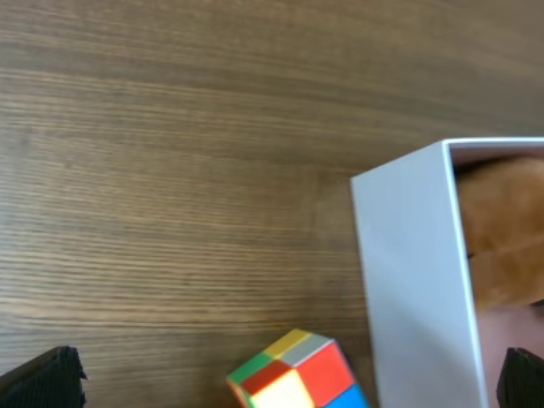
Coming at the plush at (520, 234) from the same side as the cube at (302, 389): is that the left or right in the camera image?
Left.
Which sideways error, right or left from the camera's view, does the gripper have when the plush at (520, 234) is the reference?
Left.
